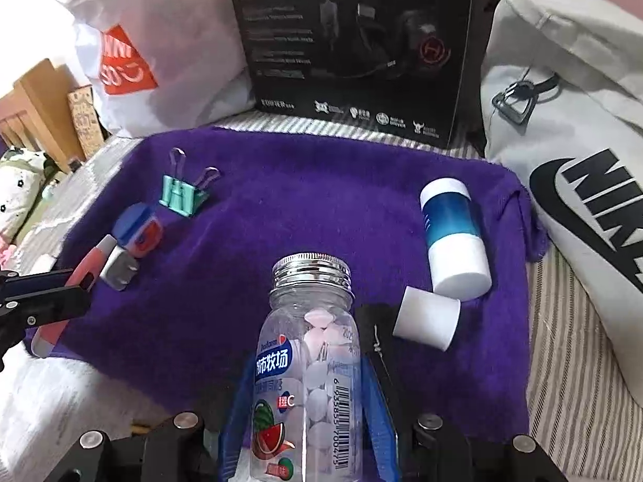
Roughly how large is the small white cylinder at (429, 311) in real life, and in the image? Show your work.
Physical span ≈ 2.6 cm
Opposite edges: (420, 343), (435, 294)
Span in pixels = sqrt((435 - 420)^2 + (343 - 294)^2) = 51 px
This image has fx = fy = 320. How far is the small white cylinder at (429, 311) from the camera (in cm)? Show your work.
Distance from the camera = focal length * physical span / span in pixels = 320 * 2.6 / 51 = 16.3 cm
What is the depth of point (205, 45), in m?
0.242
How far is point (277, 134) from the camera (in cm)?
24.1
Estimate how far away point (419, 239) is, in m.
0.211
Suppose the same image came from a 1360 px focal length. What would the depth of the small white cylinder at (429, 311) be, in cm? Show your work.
Distance from the camera = focal length * physical span / span in pixels = 1360 * 2.6 / 51 = 69.3 cm
